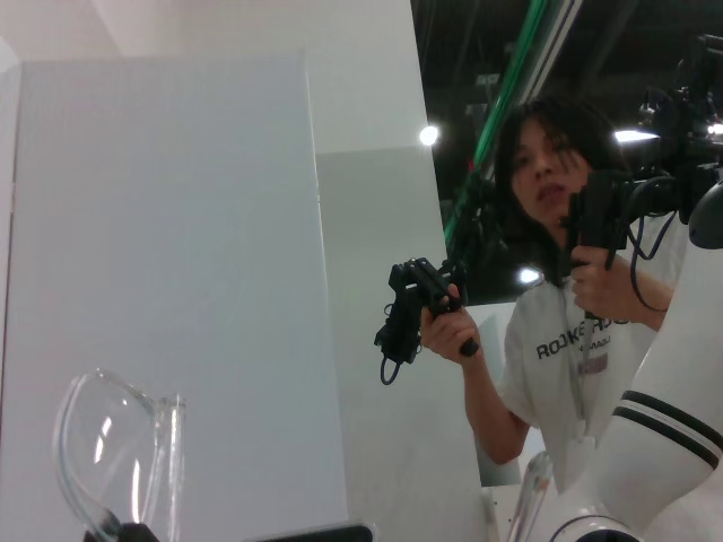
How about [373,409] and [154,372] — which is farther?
[373,409]

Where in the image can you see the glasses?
(107, 452)

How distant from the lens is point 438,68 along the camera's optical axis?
524.5 cm

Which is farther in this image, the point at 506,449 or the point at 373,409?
the point at 373,409

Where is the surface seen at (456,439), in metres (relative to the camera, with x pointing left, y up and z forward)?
(-0.282, -0.453, 1.893)

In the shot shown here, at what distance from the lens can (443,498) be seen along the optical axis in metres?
1.840

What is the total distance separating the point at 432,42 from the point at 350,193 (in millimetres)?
3499

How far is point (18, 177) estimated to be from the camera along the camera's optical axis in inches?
35.65

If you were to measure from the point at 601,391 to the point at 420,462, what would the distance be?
0.871 metres

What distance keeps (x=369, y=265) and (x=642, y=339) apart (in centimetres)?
109.1

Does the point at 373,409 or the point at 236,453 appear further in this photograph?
the point at 373,409

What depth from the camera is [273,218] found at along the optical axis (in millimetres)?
901

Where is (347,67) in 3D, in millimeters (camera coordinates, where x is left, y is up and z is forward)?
(22, 688, 2283)

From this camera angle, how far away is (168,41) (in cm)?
217.3

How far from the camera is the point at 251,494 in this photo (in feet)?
2.563

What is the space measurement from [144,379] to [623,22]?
15.284ft

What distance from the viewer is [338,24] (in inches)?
91.84

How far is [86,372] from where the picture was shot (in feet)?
2.683
